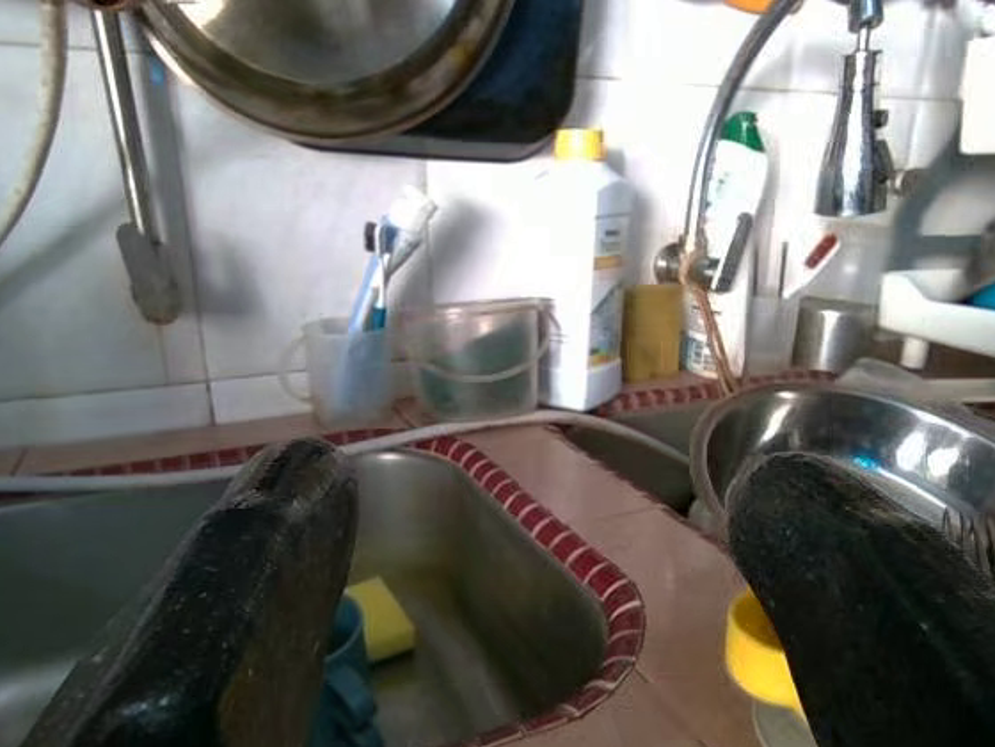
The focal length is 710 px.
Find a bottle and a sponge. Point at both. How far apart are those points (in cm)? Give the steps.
Bottle: pixel (583, 203), depth ≈ 56.2 cm
Sponge: pixel (390, 632), depth ≈ 53.4 cm
Difference in the image plane ≈ 36.3 cm
Depth difference = 56.2 - 53.4 = 2.8 cm
Total distance = sqrt(difference in the image plane^2 + depth difference^2) = sqrt(36.3^2 + 2.8^2) = 36.4 cm
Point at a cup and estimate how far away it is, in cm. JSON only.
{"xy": [342, 733], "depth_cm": 41.8}
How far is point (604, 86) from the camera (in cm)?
64.1
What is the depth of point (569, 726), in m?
0.27
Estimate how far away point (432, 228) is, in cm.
61.6
